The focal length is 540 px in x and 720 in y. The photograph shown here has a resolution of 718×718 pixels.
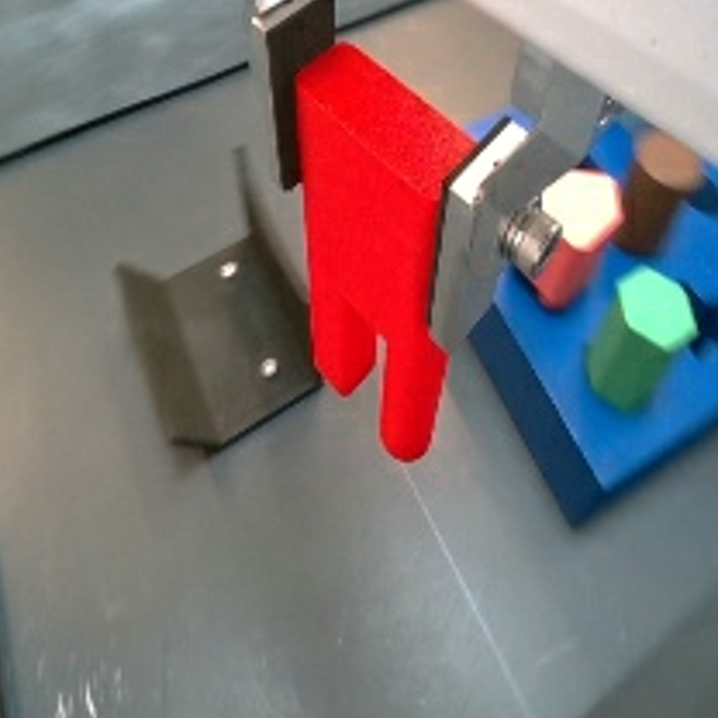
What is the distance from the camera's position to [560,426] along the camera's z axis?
1.057 feet

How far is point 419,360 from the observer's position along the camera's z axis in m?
0.156

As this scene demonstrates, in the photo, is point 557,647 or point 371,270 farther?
point 557,647

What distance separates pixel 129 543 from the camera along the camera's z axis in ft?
1.091

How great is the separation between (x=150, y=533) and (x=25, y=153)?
0.314 meters

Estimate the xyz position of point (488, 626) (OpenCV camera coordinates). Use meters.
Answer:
(0.075, 0.117, 0.318)

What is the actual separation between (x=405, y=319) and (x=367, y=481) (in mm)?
220

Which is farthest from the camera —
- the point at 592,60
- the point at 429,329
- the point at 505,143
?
the point at 429,329

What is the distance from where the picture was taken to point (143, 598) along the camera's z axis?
0.320 meters

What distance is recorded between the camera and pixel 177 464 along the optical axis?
1.164 feet

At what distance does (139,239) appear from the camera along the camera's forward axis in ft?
1.430

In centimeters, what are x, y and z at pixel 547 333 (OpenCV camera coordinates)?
(11.9, -1.3, 34.4)

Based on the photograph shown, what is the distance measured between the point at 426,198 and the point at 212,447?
0.267 m

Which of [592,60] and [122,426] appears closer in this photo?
[592,60]

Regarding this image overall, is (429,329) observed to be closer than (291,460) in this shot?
Yes

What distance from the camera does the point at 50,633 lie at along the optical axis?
31.0cm

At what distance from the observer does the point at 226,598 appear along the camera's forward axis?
1.052ft

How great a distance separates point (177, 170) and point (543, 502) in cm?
36.1

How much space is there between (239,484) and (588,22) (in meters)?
0.317

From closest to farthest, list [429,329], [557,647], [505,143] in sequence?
[505,143]
[429,329]
[557,647]

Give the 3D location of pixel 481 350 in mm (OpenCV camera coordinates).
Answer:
(88, -5, 389)

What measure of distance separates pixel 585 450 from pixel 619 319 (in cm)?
5.9

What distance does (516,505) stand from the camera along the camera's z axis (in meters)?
0.349
